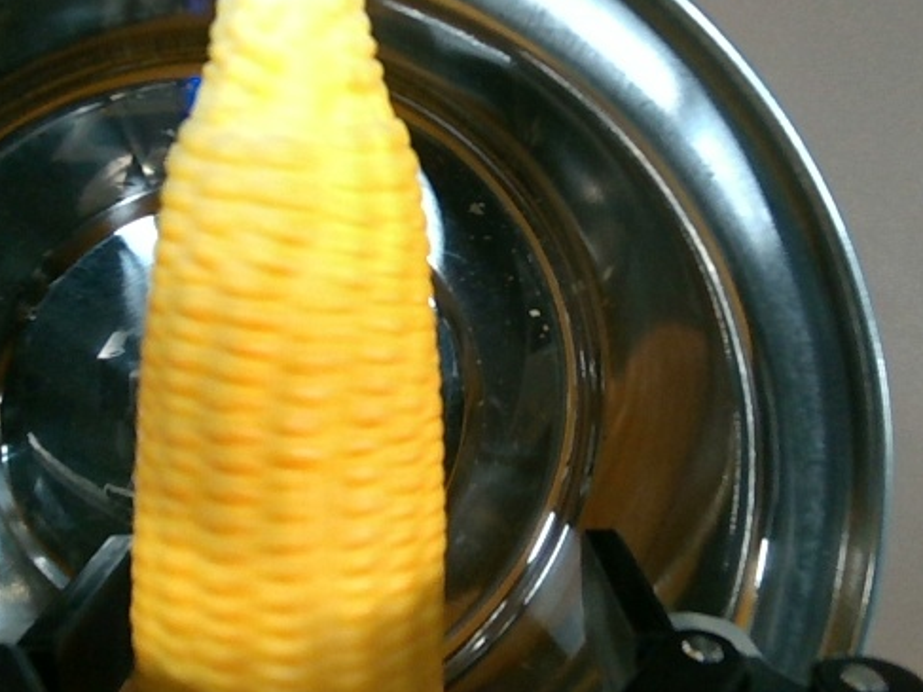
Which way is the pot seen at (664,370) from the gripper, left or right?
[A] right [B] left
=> [A] right
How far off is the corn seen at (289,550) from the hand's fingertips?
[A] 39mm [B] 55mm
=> [B] 55mm
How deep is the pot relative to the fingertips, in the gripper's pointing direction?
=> 11mm
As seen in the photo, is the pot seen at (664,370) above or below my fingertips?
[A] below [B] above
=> [B] above
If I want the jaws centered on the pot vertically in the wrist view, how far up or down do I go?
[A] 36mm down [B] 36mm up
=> [B] 36mm up
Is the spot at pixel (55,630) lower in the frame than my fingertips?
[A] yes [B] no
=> [A] yes
